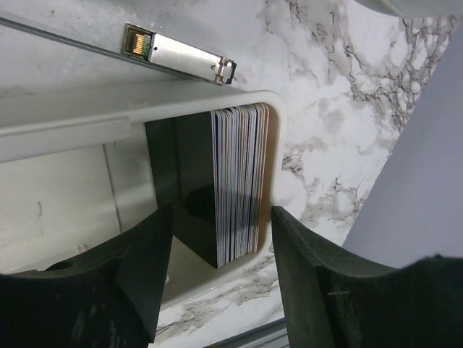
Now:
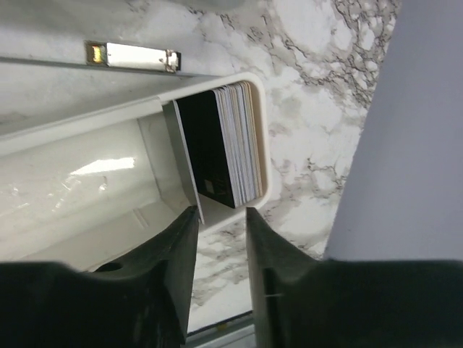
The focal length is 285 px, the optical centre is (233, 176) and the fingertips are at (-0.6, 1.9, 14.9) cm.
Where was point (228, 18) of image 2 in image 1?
[297, 8]
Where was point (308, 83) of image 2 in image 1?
[356, 97]
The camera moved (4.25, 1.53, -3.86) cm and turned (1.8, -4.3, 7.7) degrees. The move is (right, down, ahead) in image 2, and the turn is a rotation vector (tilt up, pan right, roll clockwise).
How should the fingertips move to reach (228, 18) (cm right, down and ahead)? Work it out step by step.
In image 1: (297, 8)
Lens distortion: small
With the camera's turn undone = (297, 8) rotated by (-1.8, 4.3, -7.7) degrees = (296, 9)
Disparity in x = 296 − 228 = 68 px
Pixels from centre = 296 − 233 = 63 px
Depth = (focal length × move right − pixels from centre × move ahead) / disparity = (285 × 4.25 − 63 × (-3.86)) / 68 = (1211.25 − (-243.18)) / 68 = 1454.43 / 68 = 21.4 cm
Right of the camera = (x − centre x) × depth / focal length = (228 − 233) × 21.4 / 285 = -0.4 cm
Down from the camera = (y − centre y) × depth / focal length = (18 − 176) × 21.4 / 285 = -11.9 cm
Offset = (right, down, depth) − fingertips = (-0.4, -11.9, 21.4) − (-0.6, 1.9, 14.9) = (0.2, -13.8, 6.5) cm
Between the fingers? no
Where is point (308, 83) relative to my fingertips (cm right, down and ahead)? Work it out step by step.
In image 1: (356, 97)
Lens distortion: small
With the camera's turn undone = (356, 97) rotated by (-1.8, 4.3, -7.7) degrees = (369, 86)
Disparity in x = 369 − 308 = 61 px
Pixels from centre = 369 − 233 = 136 px
Depth = (focal length × move right − pixels from centre × move ahead) / disparity = (285 × 4.25 − 136 × (-3.86)) / 61 = (1211.25 − (-524.96)) / 61 = 1736.21 / 61 = 28.5 cm
Right of the camera = (x − centre x) × depth / focal length = (308 − 233) × 28.5 / 285 = 7.5 cm
Down from the camera = (y − centre y) × depth / focal length = (83 − 176) × 28.5 / 285 = -9.3 cm
Offset = (right, down, depth) − fingertips = (7.5, -9.3, 28.5) − (-0.6, 1.9, 14.9) = (8.1, -11.2, 13.6) cm
Between the fingers? no
